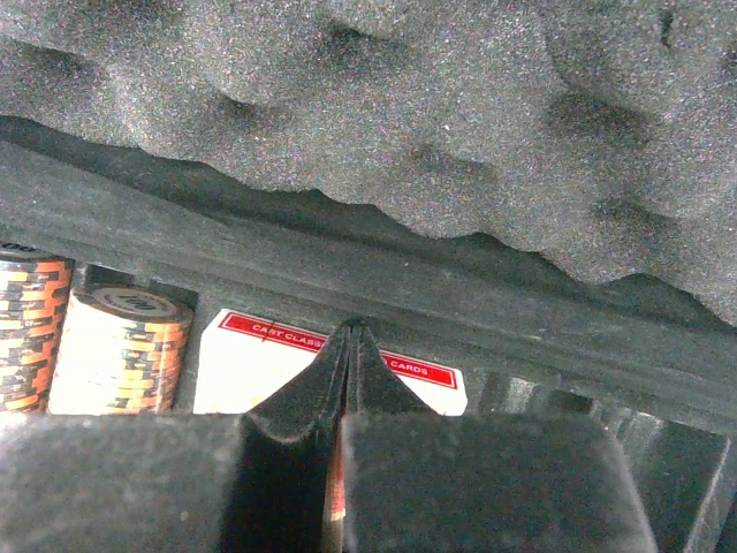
Operator: Hey, which is nearer the camera, the chip rolls near <119, 348> or the spot at <453, 485>?
Robot: spot at <453, 485>
Operator: From this vantage point, how far off is the card deck near <259, 366> (cm)? Digits only.
Robot: 15.6
Operator: Is the lid foam near <461, 103> further back in the scene than the spot at <606, 283>?
Robot: No
Operator: What's the camera depth reading for the spot at <462, 385> (cm)? Digits only.
Robot: 15.5
Operator: the depth at the spot at <323, 266> (cm)? Digits only.
Robot: 12.3
Operator: Find the depth of the spot at <624, 205>. Measure in cm. Digits only.
Robot: 12.3
Operator: Check whether the distance from the camera to the spot at <426, 235> exceeds 8 cm.
Robot: Yes
